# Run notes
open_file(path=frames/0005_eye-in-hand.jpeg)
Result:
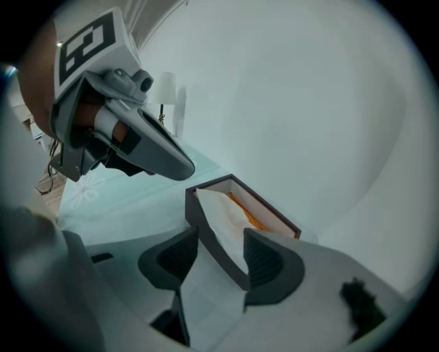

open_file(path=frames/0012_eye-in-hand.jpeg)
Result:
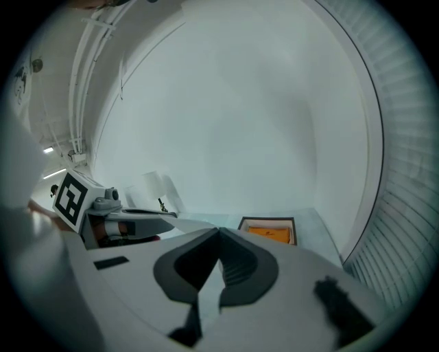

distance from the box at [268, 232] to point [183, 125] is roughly 66.2 cm
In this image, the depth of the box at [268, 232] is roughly 32.6 cm.
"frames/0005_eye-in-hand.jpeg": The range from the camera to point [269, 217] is 20.0 cm.
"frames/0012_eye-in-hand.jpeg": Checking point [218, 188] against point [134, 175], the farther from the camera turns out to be point [134, 175].
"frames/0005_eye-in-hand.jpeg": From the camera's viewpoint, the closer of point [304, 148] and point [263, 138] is point [304, 148].
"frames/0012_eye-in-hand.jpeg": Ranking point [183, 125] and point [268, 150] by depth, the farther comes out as point [183, 125].
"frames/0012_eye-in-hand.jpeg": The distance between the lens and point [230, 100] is 42.2 cm.
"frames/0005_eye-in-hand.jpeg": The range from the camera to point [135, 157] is 6.7 cm.
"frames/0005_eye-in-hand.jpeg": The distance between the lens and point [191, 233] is 9.0 cm.
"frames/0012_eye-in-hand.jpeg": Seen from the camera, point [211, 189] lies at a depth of 60.6 cm.
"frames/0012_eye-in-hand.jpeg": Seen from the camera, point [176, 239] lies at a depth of 7.4 cm.
